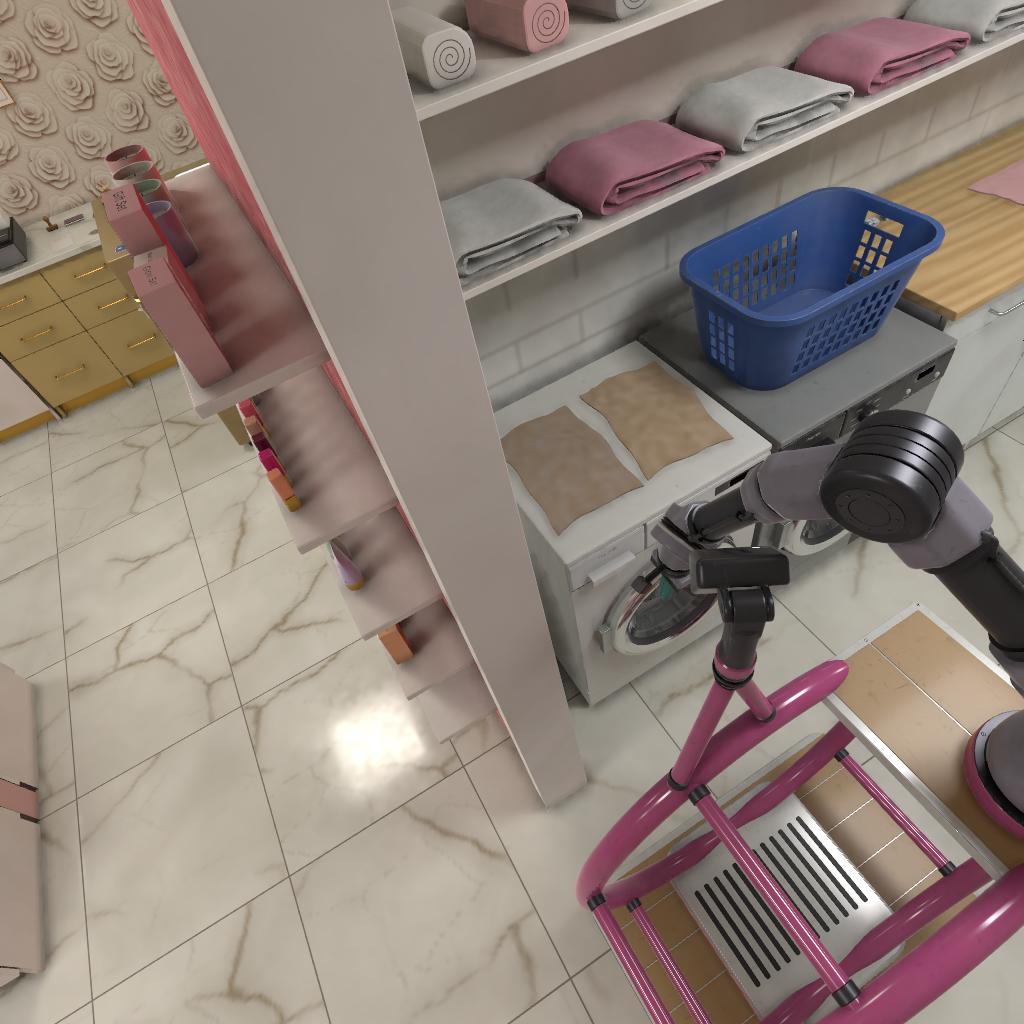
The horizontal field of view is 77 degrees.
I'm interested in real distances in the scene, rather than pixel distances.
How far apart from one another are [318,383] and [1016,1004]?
208.0 cm

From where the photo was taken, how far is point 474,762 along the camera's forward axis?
2.05m

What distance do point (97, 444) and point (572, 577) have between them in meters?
3.11

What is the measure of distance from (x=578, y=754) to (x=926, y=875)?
0.85 meters

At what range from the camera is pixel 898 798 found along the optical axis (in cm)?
178.9

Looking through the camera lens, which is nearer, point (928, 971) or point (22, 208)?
point (928, 971)

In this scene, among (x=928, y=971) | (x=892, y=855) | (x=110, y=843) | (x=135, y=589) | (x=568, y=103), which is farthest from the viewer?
(x=135, y=589)

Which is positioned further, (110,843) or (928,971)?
(110,843)

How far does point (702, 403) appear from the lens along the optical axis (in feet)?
5.52

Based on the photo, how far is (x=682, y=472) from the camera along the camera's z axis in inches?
60.99

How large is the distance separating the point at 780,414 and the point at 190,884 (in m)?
2.19

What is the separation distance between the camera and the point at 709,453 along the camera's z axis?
1572 mm

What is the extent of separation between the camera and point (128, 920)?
1.93 metres

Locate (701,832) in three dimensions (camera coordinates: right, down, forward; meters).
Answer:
(0.467, 0.790, 1.579)

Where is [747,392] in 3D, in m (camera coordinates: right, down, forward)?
(0.618, -0.313, 1.681)

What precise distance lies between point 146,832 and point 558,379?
1962mm

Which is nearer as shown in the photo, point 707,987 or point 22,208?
point 707,987

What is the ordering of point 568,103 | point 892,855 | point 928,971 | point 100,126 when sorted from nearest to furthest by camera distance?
1. point 928,971
2. point 568,103
3. point 892,855
4. point 100,126

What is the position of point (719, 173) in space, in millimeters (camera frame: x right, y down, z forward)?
(438, -714, 1353)

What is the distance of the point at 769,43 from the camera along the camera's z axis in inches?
60.31

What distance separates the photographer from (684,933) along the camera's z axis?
152.2 centimetres

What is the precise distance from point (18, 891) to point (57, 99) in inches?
137.63

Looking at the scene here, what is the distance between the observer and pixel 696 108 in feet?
4.76
